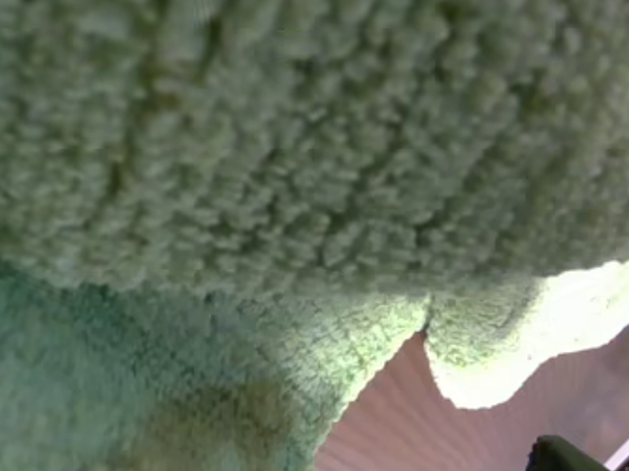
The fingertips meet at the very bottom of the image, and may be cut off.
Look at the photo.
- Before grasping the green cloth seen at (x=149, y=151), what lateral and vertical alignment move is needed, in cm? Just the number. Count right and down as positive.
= (-1.3, -5.7)
